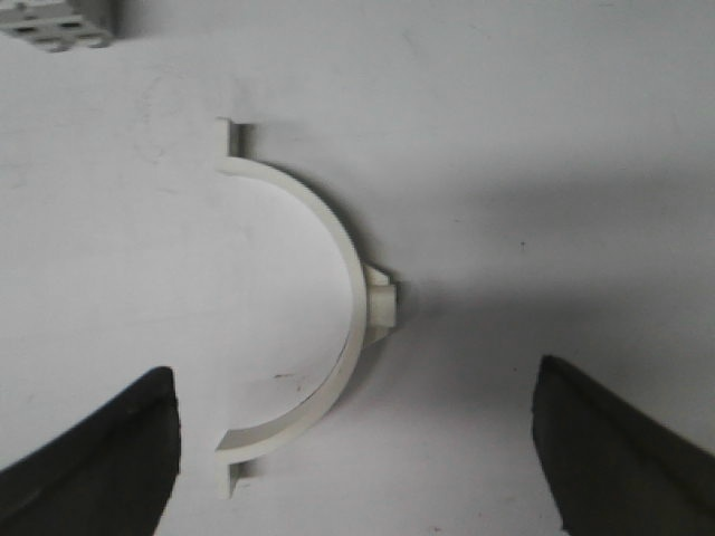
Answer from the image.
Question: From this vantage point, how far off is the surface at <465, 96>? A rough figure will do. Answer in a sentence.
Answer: The image puts the surface at <465, 96> at a depth of 24 cm.

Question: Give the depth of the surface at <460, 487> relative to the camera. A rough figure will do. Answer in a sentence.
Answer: Along the camera's viewing axis, the surface at <460, 487> is 24 cm out.

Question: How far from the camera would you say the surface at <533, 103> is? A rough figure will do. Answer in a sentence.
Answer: The estimated depth of the surface at <533, 103> from the camera is 24 cm.

